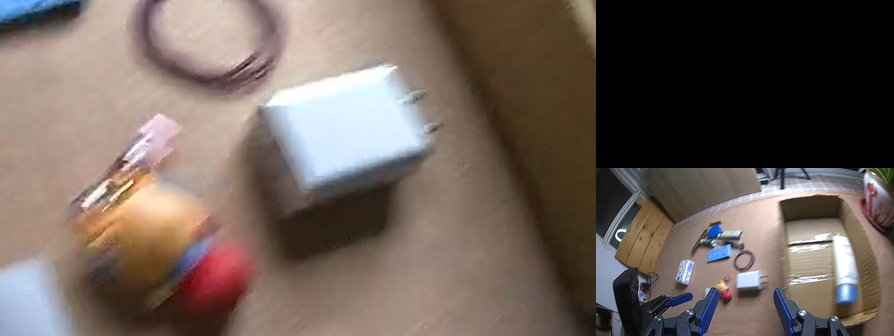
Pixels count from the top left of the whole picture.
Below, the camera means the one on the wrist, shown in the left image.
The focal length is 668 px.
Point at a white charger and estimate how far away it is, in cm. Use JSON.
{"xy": [343, 140], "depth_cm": 20.2}
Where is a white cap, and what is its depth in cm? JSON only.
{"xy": [23, 320], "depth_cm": 16.8}
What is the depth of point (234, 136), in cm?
21.9
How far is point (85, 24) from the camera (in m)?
0.222
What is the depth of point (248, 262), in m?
0.189
